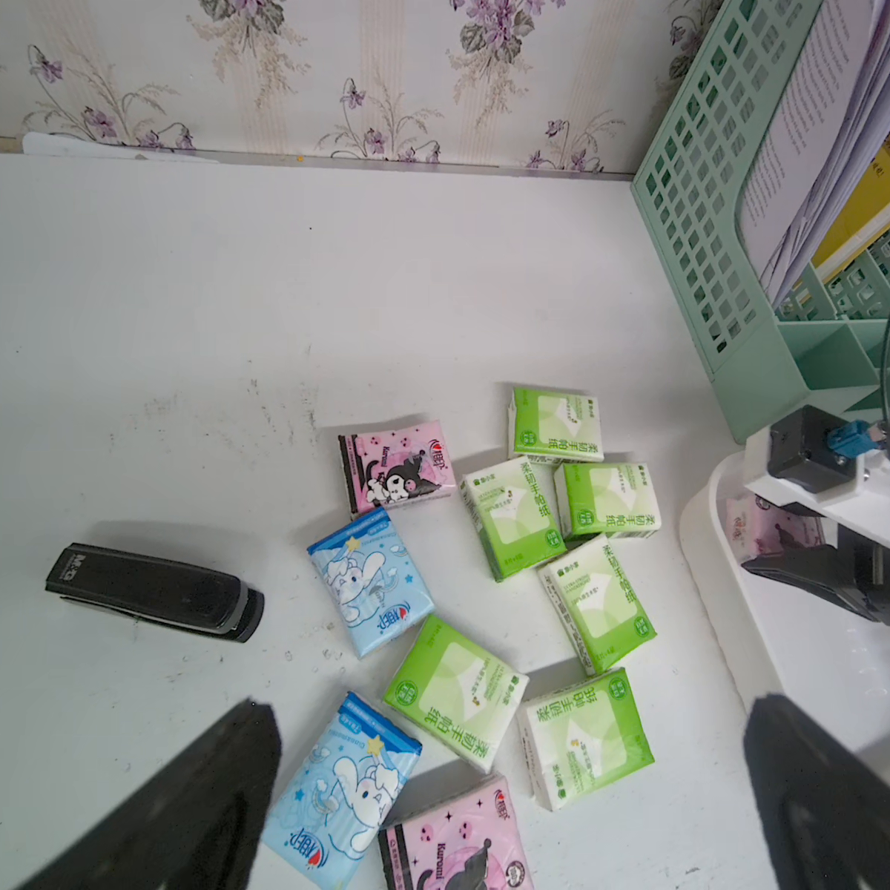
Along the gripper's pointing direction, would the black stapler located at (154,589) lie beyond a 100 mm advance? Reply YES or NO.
YES
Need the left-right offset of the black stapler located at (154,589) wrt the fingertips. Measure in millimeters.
left by 196
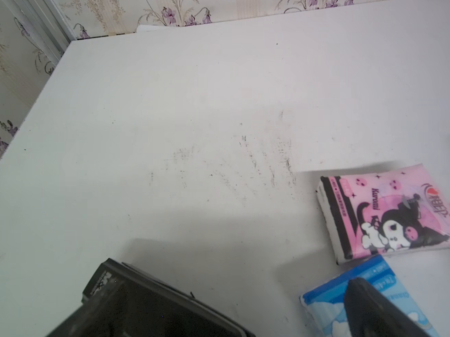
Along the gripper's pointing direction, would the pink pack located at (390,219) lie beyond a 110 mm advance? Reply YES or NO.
NO
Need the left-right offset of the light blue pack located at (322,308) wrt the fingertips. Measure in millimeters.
right by 47
